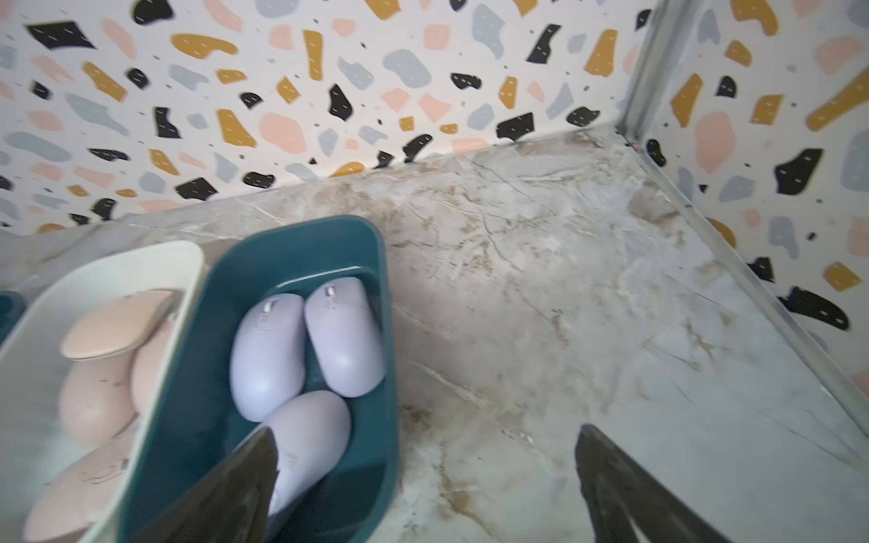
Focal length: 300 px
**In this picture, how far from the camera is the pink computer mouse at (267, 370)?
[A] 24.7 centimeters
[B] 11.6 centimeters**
A

